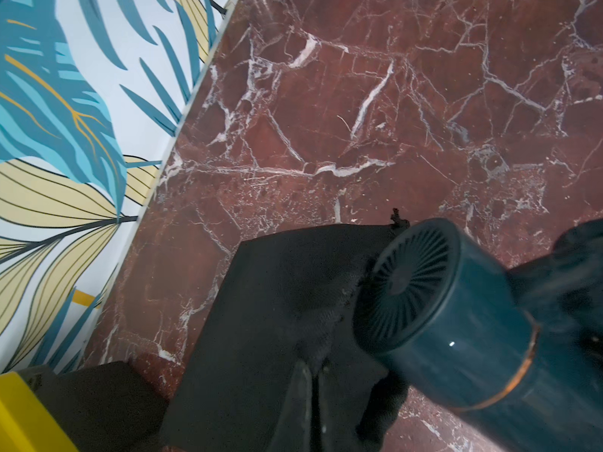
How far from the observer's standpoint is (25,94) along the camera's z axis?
34.0cm

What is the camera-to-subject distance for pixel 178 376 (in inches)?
15.41

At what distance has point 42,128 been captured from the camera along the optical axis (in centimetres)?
36.2

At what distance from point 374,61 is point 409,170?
7.10 inches

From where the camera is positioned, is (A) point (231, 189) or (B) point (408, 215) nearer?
(B) point (408, 215)

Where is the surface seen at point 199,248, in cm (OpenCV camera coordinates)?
(-16.7, 3.4, 42.5)

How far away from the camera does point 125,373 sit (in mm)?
397

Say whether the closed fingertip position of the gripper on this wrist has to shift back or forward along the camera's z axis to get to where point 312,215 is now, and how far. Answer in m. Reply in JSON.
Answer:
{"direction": "forward", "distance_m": 0.278}

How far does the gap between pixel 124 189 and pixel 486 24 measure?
0.63m

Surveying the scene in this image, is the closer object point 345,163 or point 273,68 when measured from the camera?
point 345,163

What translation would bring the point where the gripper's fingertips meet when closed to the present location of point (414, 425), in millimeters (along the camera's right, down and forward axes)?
(125, 163, 188)

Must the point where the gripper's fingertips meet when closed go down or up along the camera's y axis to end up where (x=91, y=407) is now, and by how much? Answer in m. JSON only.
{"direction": "down", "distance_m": 0.151}

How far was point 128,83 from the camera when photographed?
43.2 centimetres

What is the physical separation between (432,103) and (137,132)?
49.1 centimetres

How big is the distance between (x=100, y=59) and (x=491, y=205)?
58.1 cm

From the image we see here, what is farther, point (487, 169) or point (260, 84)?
point (260, 84)

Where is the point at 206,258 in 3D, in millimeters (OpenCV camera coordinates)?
(-151, 49, 416)

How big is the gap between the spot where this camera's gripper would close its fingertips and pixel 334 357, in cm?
2.9

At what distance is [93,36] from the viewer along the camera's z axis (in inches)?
14.95

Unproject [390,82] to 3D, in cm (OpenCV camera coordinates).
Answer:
(13.5, -20.3, 37.5)

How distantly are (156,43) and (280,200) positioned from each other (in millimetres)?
344

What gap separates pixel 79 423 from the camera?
288mm

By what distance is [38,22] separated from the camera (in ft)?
1.09

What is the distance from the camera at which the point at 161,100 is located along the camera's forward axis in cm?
48.6

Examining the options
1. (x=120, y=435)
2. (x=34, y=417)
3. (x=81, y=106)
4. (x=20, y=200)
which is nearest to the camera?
(x=34, y=417)

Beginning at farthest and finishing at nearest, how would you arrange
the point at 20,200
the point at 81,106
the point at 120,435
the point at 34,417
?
the point at 81,106 → the point at 20,200 → the point at 120,435 → the point at 34,417

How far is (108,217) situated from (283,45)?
42.1 cm
